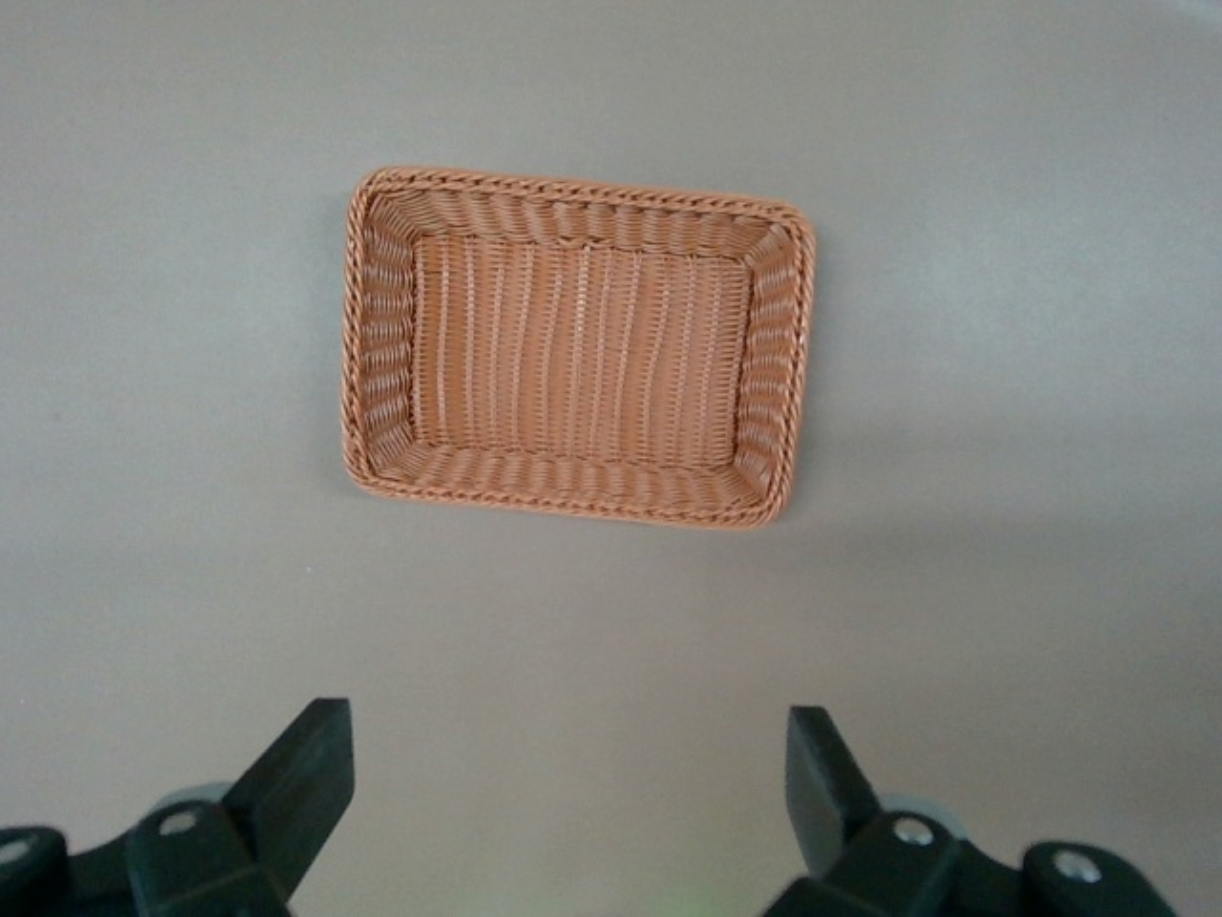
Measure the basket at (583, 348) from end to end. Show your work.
Physical size ≈ 34.3 cm
Edge pixels: (344, 326), (803, 369)
Size in pixels = sqrt((803 - 344)^2 + (369 - 326)^2) = 461 px
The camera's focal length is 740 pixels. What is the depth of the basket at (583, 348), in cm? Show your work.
Distance from the camera = focal length * physical size / size in pixels = 740 * 34.3 / 461 = 55.1 cm
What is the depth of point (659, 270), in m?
0.598
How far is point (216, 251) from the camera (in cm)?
60.2
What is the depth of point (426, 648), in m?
0.652
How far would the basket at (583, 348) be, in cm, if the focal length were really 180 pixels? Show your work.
Distance from the camera = focal length * physical size / size in pixels = 180 * 34.3 / 461 = 13.4 cm
